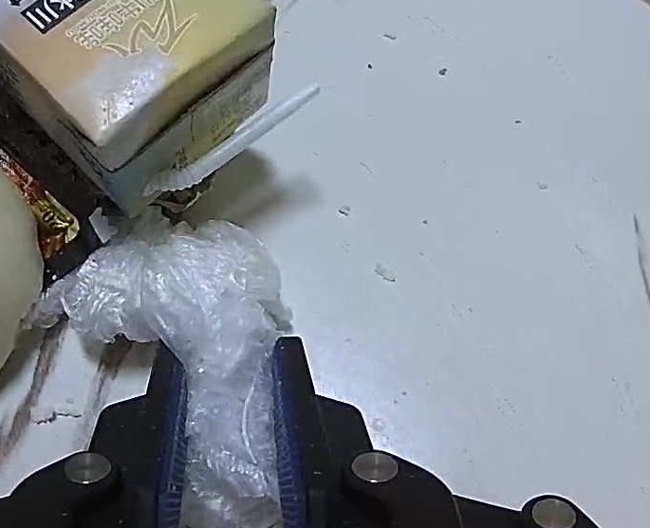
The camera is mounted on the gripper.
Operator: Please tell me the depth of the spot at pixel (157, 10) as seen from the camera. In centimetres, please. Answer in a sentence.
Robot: The depth is 11.4 cm.
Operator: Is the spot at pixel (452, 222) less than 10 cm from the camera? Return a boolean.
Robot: False
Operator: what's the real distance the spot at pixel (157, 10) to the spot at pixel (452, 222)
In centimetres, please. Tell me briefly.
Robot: Approximately 9.3 cm.
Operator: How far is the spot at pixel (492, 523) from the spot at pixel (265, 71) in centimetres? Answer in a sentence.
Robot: The distance is about 10.7 cm.
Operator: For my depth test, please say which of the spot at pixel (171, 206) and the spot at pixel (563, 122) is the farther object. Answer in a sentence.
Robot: The spot at pixel (563, 122) is more distant.
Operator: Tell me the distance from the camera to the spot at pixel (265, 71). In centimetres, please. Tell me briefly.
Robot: Looks like 13.2 cm.
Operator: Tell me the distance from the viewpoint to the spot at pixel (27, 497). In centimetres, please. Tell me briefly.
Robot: 7.0 cm, roughly.
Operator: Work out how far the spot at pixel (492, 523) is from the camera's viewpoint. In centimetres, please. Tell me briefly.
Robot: Around 7.9 cm.
